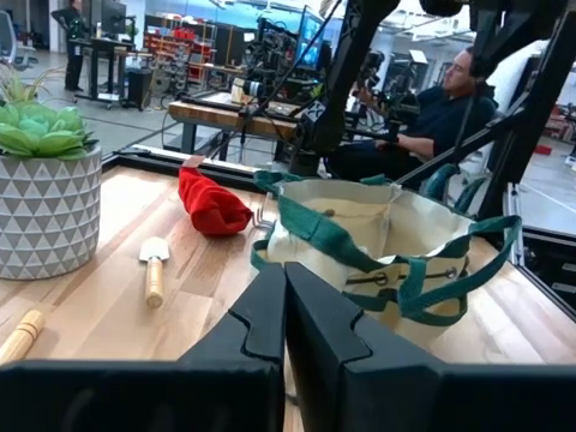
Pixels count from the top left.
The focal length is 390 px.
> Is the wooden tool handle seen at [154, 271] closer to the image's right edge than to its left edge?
No
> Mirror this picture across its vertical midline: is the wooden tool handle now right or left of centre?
Right
